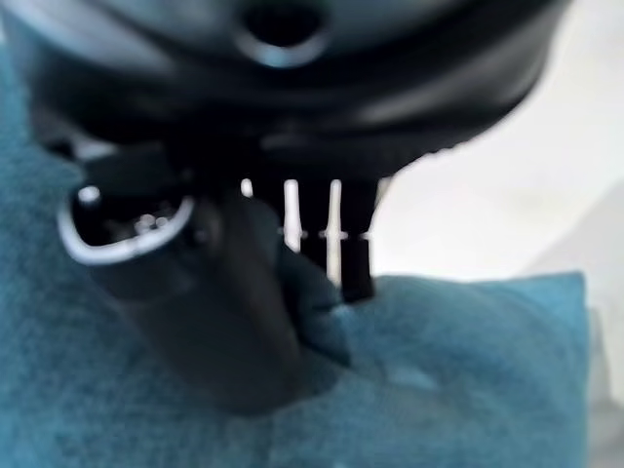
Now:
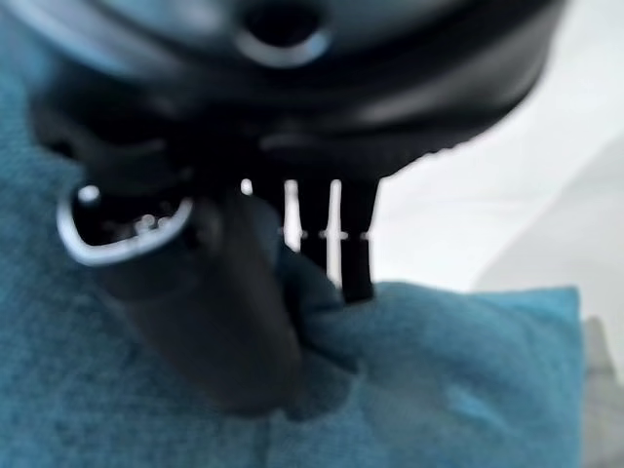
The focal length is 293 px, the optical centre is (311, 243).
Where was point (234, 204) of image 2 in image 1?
on the gripper
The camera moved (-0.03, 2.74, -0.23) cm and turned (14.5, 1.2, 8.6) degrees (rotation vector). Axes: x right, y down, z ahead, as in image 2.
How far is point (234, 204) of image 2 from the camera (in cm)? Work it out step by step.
In image 1: it moves with the camera, so can't triangulate
Estimated depth ≈ 7.3 cm
